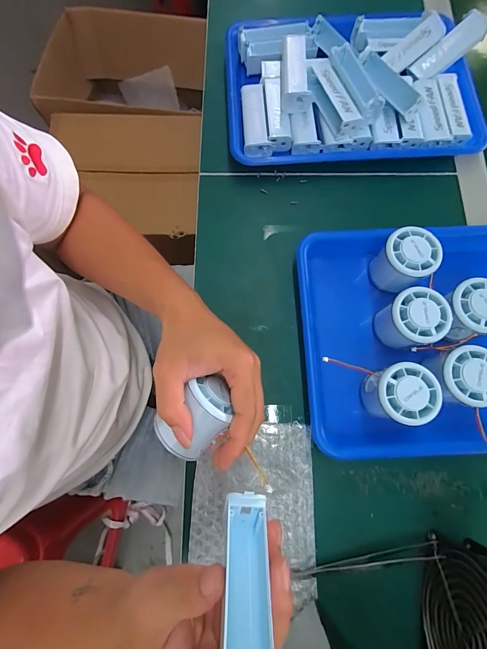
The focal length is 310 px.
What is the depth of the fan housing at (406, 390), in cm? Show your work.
Opposite edges: (360, 394), (442, 394)
True span ≈ 8.3 cm
Apparent span = 442 - 360 = 82 px
Distance from the camera = focal length · true span / apparent span = 310 · 8.3 / 82 = 31.4 cm
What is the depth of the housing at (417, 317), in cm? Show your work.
Opposite edges: (373, 320), (452, 319)
True span ≈ 8.4 cm
Apparent span = √((452 - 373)² + (320 - 319)²) = 79 px
Distance from the camera = focal length · true span / apparent span = 310 · 8.4 / 79 = 33.0 cm
